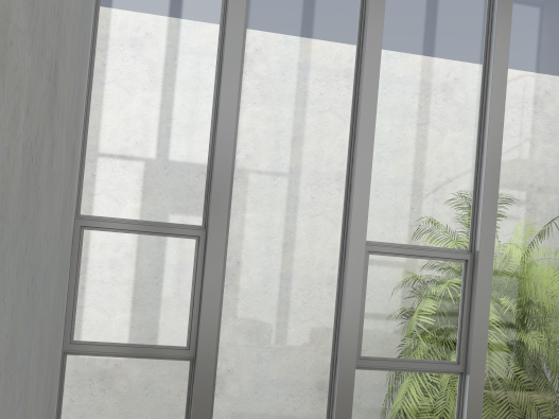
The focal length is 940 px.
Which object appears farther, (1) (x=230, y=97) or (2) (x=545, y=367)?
(2) (x=545, y=367)

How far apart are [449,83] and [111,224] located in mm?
2442

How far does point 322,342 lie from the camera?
20.3 feet

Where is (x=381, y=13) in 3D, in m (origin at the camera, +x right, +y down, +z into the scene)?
(0.68, -1.30, 6.23)

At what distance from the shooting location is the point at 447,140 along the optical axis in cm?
640

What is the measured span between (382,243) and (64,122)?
3178 mm

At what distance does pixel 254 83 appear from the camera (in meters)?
6.17

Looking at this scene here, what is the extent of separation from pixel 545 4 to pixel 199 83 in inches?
99.4

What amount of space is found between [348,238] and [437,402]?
1.30m

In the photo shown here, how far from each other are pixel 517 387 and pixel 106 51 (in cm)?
353

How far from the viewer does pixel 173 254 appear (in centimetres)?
603

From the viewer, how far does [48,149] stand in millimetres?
2736

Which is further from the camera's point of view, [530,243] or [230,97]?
[530,243]

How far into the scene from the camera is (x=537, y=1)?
259 inches

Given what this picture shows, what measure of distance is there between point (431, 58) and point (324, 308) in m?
1.85

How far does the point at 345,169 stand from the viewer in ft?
20.5

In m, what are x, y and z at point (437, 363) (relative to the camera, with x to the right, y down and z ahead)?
(1.07, 1.05, 6.31)

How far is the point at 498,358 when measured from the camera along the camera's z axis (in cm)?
640

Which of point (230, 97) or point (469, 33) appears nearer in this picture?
point (230, 97)

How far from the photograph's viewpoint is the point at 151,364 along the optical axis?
5.97m

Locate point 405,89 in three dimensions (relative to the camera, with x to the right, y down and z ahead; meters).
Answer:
(0.86, -0.81, 6.36)
